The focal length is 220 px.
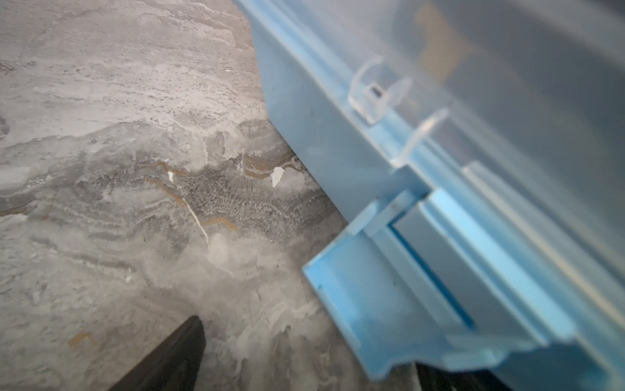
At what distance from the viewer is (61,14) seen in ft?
0.610

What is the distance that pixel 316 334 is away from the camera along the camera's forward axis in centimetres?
10.1

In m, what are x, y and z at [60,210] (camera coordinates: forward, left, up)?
(0.120, 0.136, -0.005)

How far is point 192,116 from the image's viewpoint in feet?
0.486

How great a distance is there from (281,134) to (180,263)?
8.8 cm

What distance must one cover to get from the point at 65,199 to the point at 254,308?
122 millimetres

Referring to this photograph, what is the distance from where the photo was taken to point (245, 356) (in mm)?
97

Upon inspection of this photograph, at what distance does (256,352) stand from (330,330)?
1.35 inches

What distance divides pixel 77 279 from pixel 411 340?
15.0cm

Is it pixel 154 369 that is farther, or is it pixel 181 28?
pixel 181 28

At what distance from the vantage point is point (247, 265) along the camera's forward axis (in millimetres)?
112

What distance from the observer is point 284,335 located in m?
0.101

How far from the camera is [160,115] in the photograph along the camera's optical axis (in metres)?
0.148

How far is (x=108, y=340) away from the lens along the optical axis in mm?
98

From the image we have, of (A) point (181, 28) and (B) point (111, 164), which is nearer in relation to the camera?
(B) point (111, 164)

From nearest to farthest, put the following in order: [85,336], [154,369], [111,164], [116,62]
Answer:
[154,369]
[85,336]
[111,164]
[116,62]

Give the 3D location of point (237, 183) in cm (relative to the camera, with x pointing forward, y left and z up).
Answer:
(13.0, 4.1, 1.0)
